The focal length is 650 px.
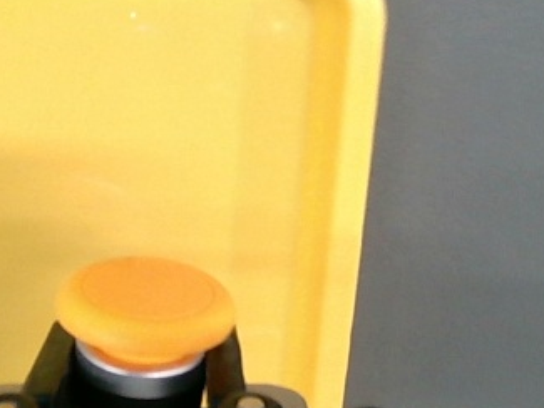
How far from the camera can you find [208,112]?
29.6 centimetres

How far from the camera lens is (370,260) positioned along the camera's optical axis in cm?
33.5

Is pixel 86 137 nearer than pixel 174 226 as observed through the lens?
Yes

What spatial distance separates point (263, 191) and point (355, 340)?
94 mm

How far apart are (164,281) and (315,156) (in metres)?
0.171

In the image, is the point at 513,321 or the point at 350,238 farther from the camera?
the point at 513,321

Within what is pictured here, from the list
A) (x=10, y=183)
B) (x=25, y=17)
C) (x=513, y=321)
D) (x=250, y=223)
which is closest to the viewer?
(x=25, y=17)

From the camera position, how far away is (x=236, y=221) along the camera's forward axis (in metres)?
0.314

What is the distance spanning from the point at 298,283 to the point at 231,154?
0.072 m

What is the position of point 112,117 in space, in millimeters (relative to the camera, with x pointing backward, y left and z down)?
(-288, 73, -39)

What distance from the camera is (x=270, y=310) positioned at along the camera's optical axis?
33.1 centimetres

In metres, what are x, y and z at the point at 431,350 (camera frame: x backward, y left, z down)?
(-0.357, -0.080, 0.074)

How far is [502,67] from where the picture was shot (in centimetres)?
31.8

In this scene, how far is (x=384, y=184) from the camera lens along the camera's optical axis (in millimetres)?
324

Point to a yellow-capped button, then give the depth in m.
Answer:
[144,313], 0.131 m

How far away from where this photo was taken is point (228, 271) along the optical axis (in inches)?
12.63

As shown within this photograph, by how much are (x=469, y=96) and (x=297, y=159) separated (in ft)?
0.286

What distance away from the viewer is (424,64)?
31.0cm
